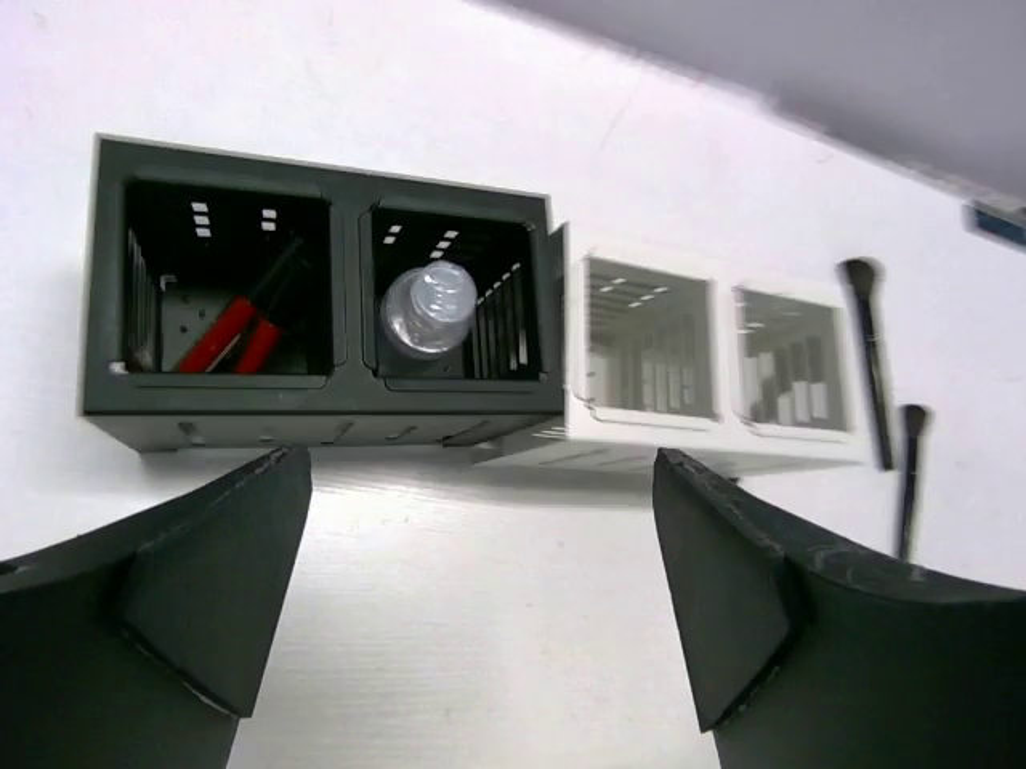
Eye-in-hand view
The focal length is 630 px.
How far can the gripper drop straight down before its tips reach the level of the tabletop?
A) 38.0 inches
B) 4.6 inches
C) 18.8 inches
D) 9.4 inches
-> D
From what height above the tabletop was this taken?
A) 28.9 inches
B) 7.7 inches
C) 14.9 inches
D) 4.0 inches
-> C
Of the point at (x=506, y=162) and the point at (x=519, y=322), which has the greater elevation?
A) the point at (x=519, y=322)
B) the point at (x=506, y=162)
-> A
